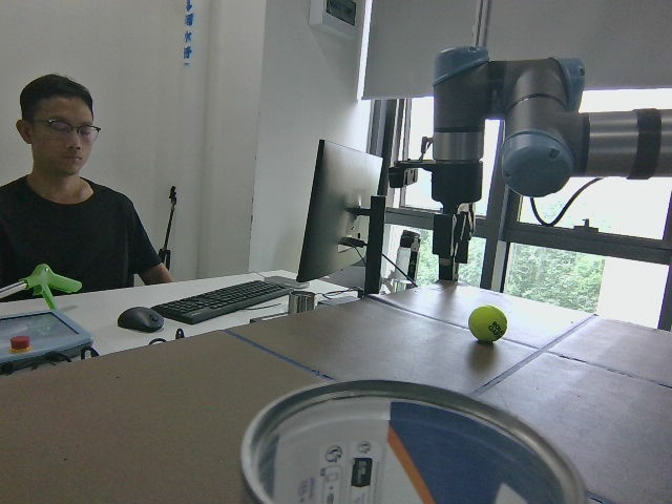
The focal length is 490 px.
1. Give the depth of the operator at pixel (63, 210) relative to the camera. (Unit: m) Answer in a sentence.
Relative to the camera, the operator at pixel (63, 210) sits at a depth of 1.395 m.
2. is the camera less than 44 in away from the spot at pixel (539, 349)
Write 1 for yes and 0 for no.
1
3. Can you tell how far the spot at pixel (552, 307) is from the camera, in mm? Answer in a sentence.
The spot at pixel (552, 307) has a depth from the camera of 1222 mm.
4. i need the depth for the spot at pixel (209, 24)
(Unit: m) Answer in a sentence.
The z-distance from the camera to the spot at pixel (209, 24) is 2.457 m.
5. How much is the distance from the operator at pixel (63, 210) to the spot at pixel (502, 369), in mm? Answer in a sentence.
In the real scene, the operator at pixel (63, 210) and the spot at pixel (502, 369) are separated by 1254 mm, point to point.
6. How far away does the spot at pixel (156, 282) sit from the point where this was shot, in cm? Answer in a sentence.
The distance from the camera to the spot at pixel (156, 282) is 164.3 cm.
